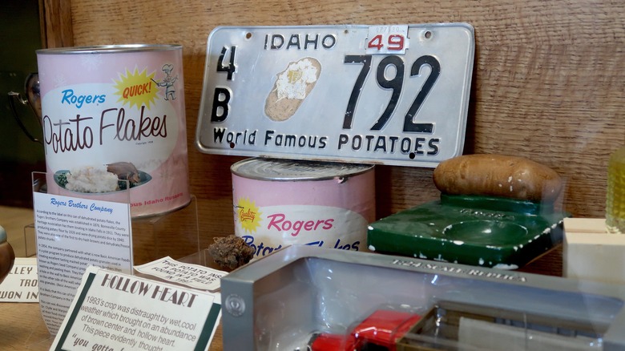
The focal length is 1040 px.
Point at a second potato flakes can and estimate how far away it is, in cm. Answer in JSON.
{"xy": [301, 203], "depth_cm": 109.9}
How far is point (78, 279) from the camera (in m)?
1.072
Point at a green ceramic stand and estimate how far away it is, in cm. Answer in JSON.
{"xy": [471, 231], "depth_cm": 101.7}
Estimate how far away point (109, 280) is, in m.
1.027
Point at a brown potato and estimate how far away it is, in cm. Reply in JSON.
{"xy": [497, 178], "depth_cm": 107.0}
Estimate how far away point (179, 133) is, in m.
1.204
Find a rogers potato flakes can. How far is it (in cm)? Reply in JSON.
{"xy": [115, 123], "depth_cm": 114.7}
